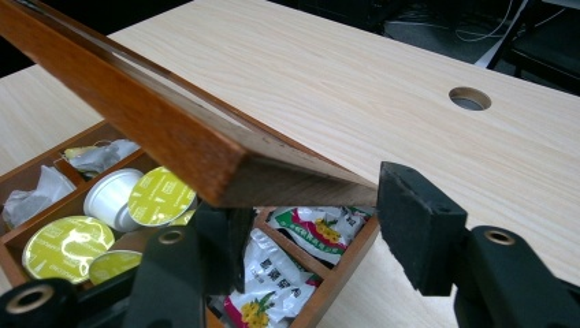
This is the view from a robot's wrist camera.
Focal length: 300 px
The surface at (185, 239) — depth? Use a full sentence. From where the picture was taken, the surface at (185, 239) is about 0.068 m away.
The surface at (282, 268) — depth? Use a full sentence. From where the picture was taken, the surface at (282, 268) is about 0.191 m away.
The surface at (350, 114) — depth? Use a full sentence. From where the picture was taken, the surface at (350, 114) is about 0.359 m away.
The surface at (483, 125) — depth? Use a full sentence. From where the picture was taken, the surface at (483, 125) is about 0.342 m away.
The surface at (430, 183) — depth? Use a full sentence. From where the picture was taken, the surface at (430, 183) is about 0.084 m away.
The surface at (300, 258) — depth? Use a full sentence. From where the picture was taken, the surface at (300, 258) is about 0.189 m away.
